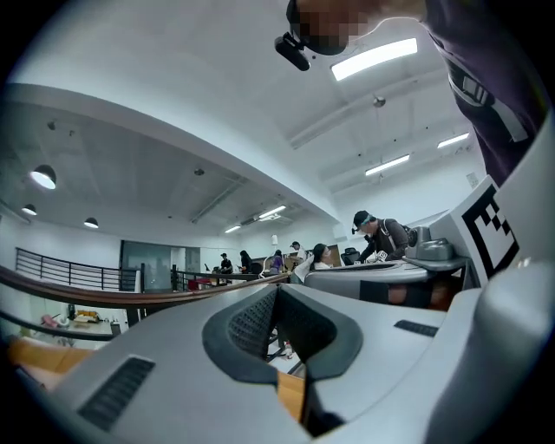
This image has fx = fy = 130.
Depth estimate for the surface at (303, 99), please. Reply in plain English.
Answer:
It's roughly 202cm from the lens.
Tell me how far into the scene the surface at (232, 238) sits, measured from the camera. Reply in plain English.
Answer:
The depth is 807cm.
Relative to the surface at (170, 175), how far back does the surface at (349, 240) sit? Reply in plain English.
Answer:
Looks like 129cm.
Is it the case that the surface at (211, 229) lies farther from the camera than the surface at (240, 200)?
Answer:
yes
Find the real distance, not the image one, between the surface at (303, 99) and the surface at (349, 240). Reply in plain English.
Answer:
It comes to 464cm.
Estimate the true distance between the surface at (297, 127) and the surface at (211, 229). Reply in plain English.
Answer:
roughly 687cm
